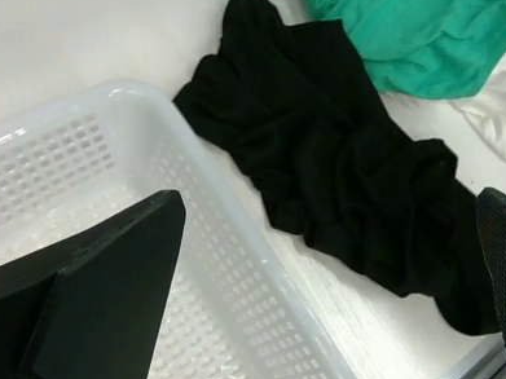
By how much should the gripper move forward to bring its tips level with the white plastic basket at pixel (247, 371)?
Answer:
~0.037 m
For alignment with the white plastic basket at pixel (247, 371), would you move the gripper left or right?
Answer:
left
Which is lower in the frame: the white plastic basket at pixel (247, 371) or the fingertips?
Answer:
the white plastic basket at pixel (247, 371)
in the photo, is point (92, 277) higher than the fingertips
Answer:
no
